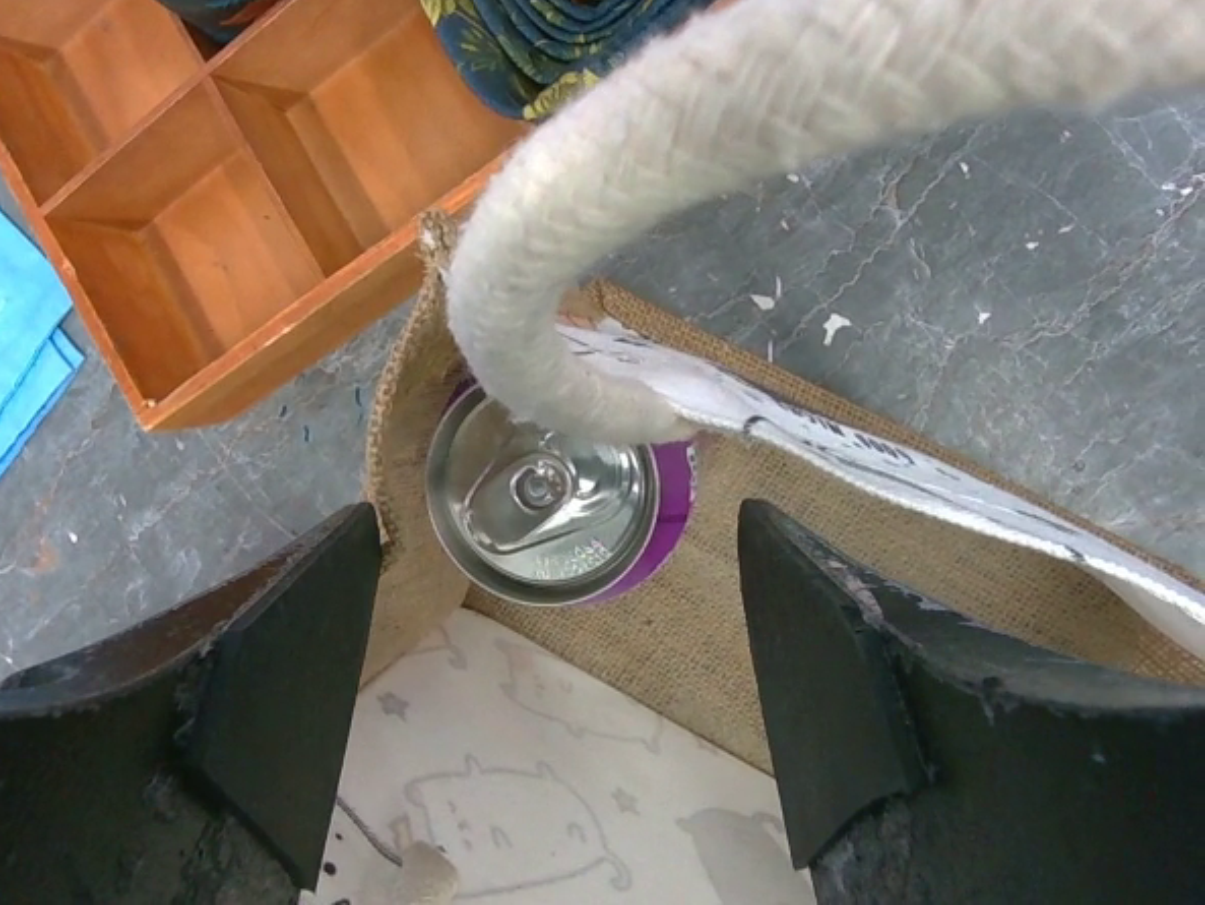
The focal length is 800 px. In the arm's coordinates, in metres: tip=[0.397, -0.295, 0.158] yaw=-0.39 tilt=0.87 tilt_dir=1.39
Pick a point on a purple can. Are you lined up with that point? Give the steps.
Purple can: pixel (545, 507)
Where the gripper would land, going straight down: (584, 498)
Gap right in the picture ≈ -0.009 m
Gap up in the picture ≈ -0.002 m
Picture right, in the arm's axes = (cos(yaw), sin(yaw)) = (cos(-0.39), sin(-0.39)) = (0.925, -0.380)
Picture up, in the arm's axes = (-sin(yaw), cos(yaw)) = (0.380, 0.925)
Move = gap right * picture right + gap up * picture up = -0.009 * (0.925, -0.380) + (-0.002) * (0.380, 0.925) = (-0.009, 0.002) m
Target = tip + move = (0.397, -0.295) + (-0.009, 0.002) = (0.388, -0.293) m
Length of the move = sqrt((-0.009)^2 + 0.002^2) = 0.009 m
Lined up (within 0.02 m)? 0.009 < 0.02, so yes
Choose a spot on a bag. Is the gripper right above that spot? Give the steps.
Bag: pixel (606, 657)
Where the gripper would land, going straight down: (584, 498)
Gap right in the picture ≈ -0.017 m, after correcting for the viewing angle (in raw pixels, the point is right of the landing spot)
Gap up in the picture ≈ -0.076 m
Picture right, in the arm's axes = (cos(yaw), sin(yaw)) = (cos(-0.39), sin(-0.39)) = (0.925, -0.380)
Picture up, in the arm's axes = (-sin(yaw), cos(yaw)) = (0.380, 0.925)
Move = gap right * picture right + gap up * picture up = -0.017 * (0.925, -0.380) + (-0.076) * (0.380, 0.925) = (-0.045, -0.064) m
Target = tip + move = (0.397, -0.295) + (-0.045, -0.064) = (0.352, -0.359) m
Length of the move = sqrt((-0.045)^2 + (-0.064)^2) = 0.078 m
Lined up (within 0.02 m)? 0.078 >= 0.02, so no
